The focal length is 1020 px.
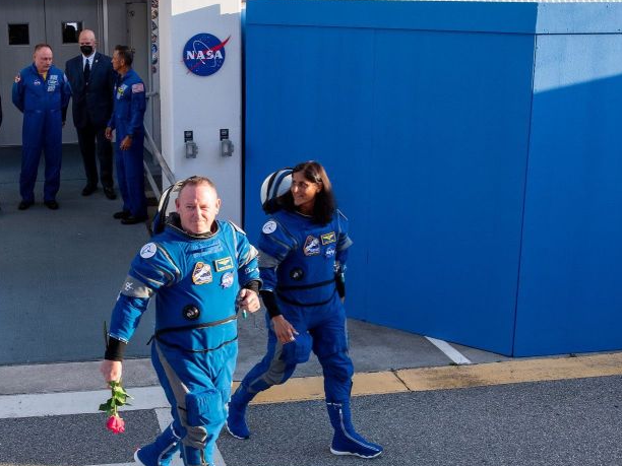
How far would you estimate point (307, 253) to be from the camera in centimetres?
621

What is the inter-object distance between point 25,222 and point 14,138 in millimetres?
3969

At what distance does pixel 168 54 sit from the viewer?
9.58 meters

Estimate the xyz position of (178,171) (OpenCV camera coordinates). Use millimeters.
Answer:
(-1265, -591, 9720)

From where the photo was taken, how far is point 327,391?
6473 millimetres

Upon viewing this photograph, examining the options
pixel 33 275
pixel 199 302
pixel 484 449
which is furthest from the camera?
pixel 33 275

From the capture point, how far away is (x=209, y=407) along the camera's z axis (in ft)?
17.6

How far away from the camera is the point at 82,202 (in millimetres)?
11209

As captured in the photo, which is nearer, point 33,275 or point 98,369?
point 98,369

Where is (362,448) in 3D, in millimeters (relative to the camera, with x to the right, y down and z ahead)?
(320, 1351, 6453)

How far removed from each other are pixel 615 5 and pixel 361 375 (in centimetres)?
345

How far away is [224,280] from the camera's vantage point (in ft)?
17.8

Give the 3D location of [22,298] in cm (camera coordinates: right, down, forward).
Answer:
(-252, 58, 889)

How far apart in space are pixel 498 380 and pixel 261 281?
2608mm

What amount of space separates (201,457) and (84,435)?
1.60 m

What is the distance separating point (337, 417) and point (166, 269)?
1.80 meters

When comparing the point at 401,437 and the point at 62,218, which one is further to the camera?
the point at 62,218

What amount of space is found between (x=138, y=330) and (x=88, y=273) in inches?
42.0

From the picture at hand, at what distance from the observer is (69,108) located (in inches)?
565

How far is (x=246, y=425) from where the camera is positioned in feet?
22.2

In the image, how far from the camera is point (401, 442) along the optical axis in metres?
6.72

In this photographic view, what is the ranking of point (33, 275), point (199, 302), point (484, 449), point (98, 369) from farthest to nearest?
1. point (33, 275)
2. point (98, 369)
3. point (484, 449)
4. point (199, 302)

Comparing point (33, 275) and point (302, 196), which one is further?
point (33, 275)
